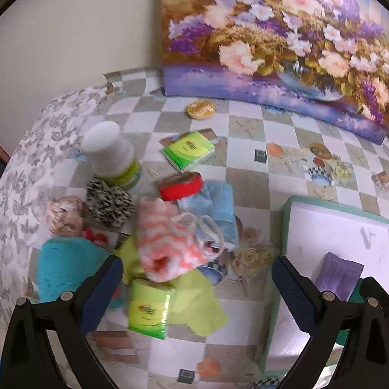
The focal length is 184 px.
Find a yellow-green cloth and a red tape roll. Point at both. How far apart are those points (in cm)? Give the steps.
Yellow-green cloth: at (196, 299), depth ~ 19.5 cm
Red tape roll: at (180, 185), depth ~ 21.1 cm
Gap in the image plane ~ 13.4 cm
Depth gap = 21.1 - 19.5 = 1.6 cm
Straight-line distance = sqrt(gap in the image plane**2 + depth gap**2) = sqrt(13.4**2 + 1.6**2) = 13.5 cm
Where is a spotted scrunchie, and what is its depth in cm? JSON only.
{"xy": [108, 203], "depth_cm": 20.4}
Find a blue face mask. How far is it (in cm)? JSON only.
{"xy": [217, 203], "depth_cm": 20.5}
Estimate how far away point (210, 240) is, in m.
0.183
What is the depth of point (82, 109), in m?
0.358
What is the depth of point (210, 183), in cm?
24.2
